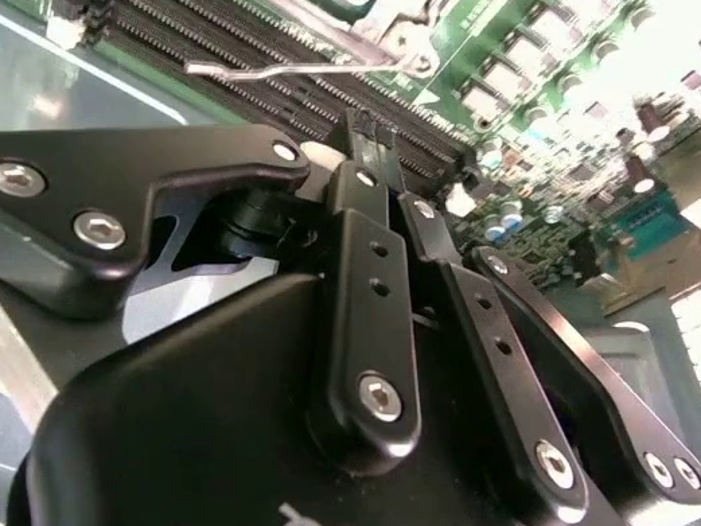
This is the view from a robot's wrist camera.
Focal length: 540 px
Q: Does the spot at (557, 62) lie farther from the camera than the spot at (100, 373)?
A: yes
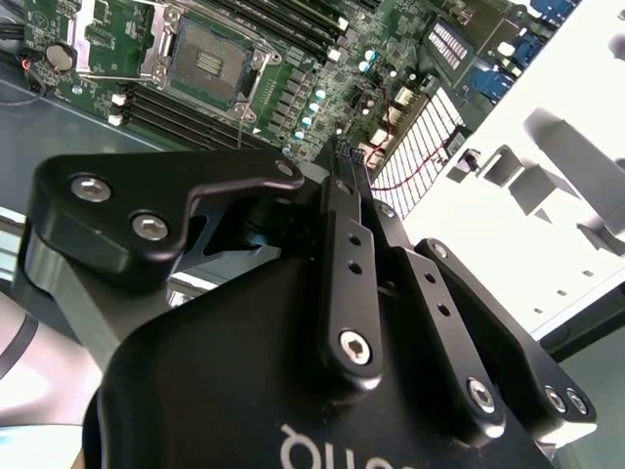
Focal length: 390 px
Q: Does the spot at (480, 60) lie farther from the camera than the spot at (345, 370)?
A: yes
